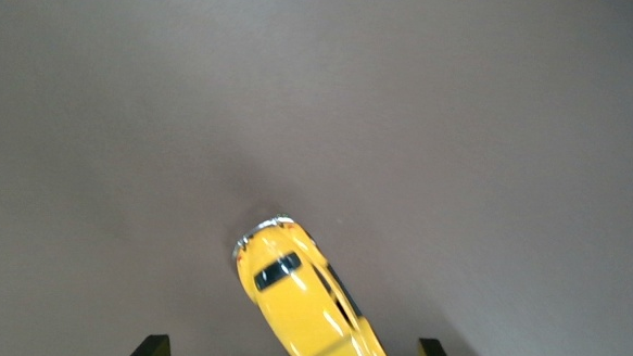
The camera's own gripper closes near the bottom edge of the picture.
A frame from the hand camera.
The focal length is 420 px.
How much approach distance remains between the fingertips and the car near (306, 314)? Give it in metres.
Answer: 0.053
